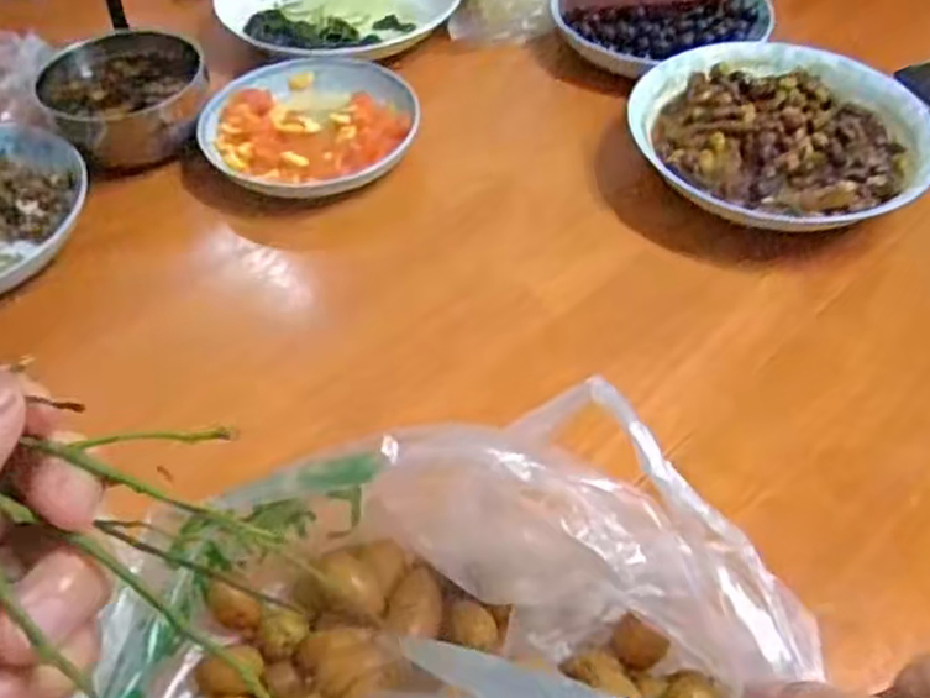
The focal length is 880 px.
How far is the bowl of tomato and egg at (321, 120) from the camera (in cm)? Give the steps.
Edges: (196, 128), (419, 128)
Physical size ≈ 16.3 cm
Size in the image = 419 - 196 = 223 px
Distance = focal length × physical size / size in the image = 880 × 16.3 / 223 = 64.3 cm
